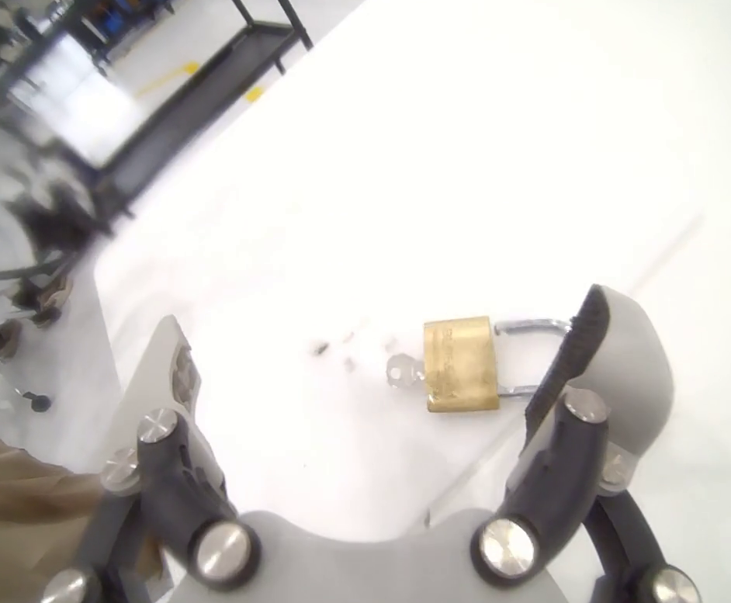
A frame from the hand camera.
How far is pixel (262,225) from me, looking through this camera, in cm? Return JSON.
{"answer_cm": 32.5}
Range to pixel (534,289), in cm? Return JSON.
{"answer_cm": 19.5}
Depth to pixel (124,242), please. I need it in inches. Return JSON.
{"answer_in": 16.8}
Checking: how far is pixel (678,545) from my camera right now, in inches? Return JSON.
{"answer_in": 5.0}
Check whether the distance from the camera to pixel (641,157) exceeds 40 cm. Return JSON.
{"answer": false}
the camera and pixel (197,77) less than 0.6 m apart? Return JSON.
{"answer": false}
